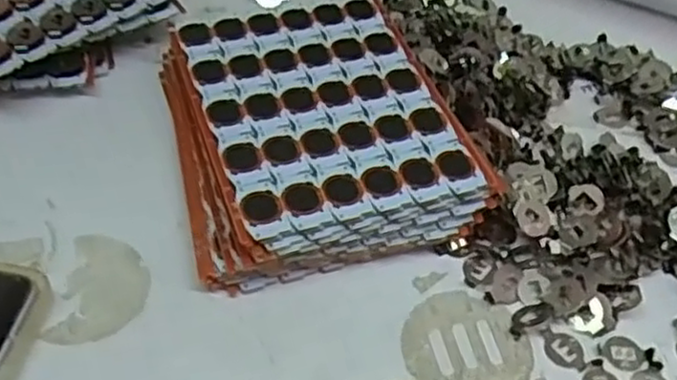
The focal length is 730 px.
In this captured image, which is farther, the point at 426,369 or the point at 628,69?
the point at 628,69

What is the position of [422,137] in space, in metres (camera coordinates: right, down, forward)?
(0.039, -0.024, 0.345)

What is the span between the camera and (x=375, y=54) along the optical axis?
0.38 meters

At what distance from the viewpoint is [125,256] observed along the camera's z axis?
1.067ft

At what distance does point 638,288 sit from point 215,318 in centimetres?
18.7

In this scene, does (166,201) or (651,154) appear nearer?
(166,201)

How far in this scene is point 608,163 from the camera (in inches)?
14.46

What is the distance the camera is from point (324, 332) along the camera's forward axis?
30.5 cm

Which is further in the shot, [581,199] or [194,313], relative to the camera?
[581,199]

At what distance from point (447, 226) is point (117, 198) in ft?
0.51

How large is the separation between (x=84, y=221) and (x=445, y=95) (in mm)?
188

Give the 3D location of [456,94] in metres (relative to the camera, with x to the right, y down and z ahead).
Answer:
(0.061, -0.050, 0.383)

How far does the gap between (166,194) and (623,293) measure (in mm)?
214

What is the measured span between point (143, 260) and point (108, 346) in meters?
0.04

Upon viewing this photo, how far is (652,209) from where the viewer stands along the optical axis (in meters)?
0.35

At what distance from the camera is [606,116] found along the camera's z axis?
0.41 metres

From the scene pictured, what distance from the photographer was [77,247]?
1.069 ft

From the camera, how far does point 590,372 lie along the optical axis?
0.30m

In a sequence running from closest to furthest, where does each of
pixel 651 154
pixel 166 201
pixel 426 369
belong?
pixel 426 369, pixel 166 201, pixel 651 154

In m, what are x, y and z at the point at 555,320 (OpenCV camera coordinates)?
(0.094, 0.056, 0.315)

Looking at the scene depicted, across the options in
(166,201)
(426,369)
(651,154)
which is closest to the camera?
(426,369)

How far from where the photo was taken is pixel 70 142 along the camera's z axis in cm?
36.8

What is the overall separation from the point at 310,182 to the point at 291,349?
0.07 metres
